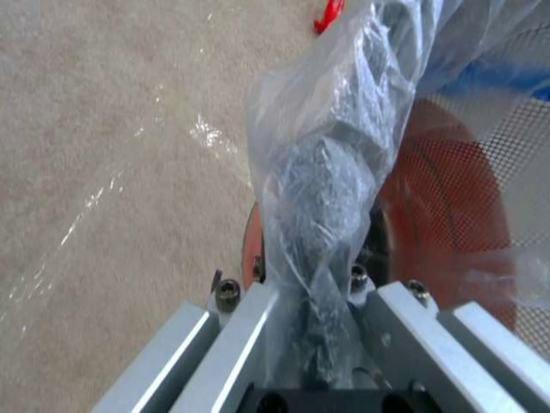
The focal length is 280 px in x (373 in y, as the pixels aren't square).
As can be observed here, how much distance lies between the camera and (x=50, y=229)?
1.235 feet

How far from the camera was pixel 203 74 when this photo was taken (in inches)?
21.64

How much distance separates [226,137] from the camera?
0.536m

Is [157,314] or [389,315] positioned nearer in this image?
[389,315]

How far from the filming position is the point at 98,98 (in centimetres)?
45.4

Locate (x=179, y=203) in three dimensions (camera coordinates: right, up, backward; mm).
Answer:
(-157, 4, -467)

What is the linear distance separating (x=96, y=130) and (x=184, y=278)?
22.4 centimetres

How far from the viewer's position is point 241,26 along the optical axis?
0.631 metres

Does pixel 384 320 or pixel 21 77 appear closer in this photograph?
pixel 384 320

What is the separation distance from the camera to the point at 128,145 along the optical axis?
45.3cm

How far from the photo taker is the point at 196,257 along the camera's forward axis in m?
0.452

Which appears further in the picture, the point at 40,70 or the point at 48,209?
the point at 40,70

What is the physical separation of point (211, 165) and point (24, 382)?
331 mm

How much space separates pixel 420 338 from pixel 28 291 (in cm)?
44.5

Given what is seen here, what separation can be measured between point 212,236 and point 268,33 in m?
0.403

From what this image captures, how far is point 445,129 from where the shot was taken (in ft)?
0.597

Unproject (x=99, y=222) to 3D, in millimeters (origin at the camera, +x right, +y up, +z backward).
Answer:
(-253, -17, -406)

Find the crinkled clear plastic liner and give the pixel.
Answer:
(321, 190)
